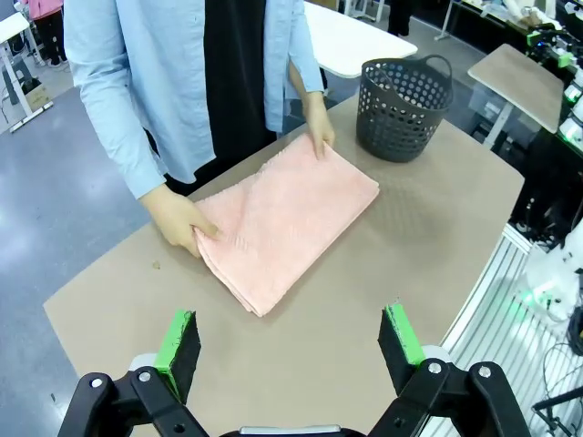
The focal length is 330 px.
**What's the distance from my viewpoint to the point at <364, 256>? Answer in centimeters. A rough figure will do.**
65 cm or so.

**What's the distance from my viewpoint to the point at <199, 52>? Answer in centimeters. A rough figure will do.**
52 cm or so.

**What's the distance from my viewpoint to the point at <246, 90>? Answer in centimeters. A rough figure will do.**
66 cm or so.

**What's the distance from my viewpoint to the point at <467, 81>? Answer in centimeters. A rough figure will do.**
300 cm or so.

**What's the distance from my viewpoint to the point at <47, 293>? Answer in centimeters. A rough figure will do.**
139 cm or so.

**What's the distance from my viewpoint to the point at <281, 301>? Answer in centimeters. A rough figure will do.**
59 cm or so.

